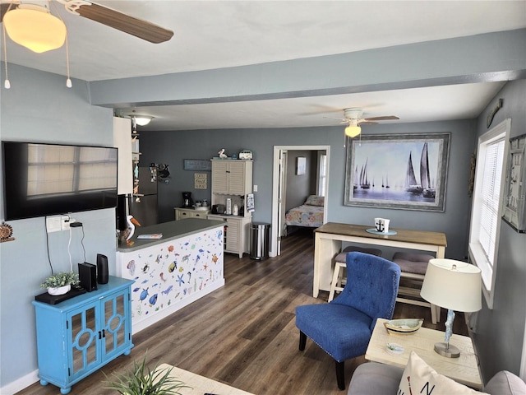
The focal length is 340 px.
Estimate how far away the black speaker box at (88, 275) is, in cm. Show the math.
Edges: (86, 262), (88, 291)
True size: about 22.5 cm
Apparent size = sqrt((88 - 86)^2 + (291 - 262)^2) = 29 px
Distance = focal length * true size / apparent size = 340 * 22.5 / 29 = 263.8 cm
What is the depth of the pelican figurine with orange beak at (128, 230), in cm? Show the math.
Edges: (135, 218), (119, 243)
True size: about 29.9 cm
Apparent size = sqrt((135 - 119)^2 + (243 - 218)^2) = 30 px
Distance = focal length * true size / apparent size = 340 * 29.9 / 30 = 338.9 cm
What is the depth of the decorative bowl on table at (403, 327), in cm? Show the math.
Edges: (383, 323), (423, 323)
True size: about 26.3 cm
Apparent size = 423 - 383 = 40 px
Distance = focal length * true size / apparent size = 340 * 26.3 / 40 = 223.6 cm
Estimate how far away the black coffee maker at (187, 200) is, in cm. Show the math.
Edges: (187, 191), (187, 207)
True size: about 32.1 cm
Apparent size = 207 - 191 = 16 px
Distance = focal length * true size / apparent size = 340 * 32.1 / 16 = 682.1 cm
